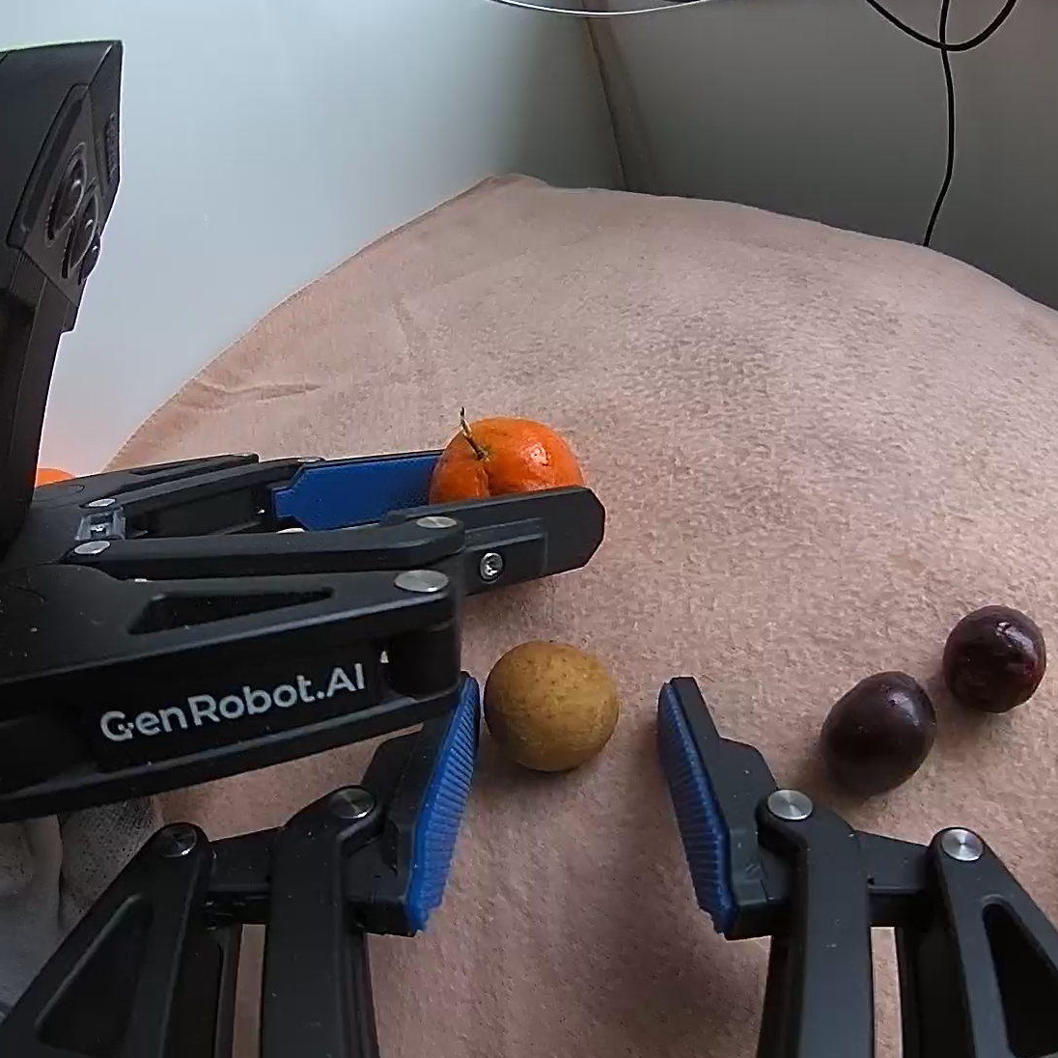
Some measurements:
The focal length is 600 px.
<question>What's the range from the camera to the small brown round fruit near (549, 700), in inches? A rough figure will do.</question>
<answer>4 inches</answer>
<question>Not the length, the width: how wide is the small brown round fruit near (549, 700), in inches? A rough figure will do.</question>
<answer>1 inch</answer>
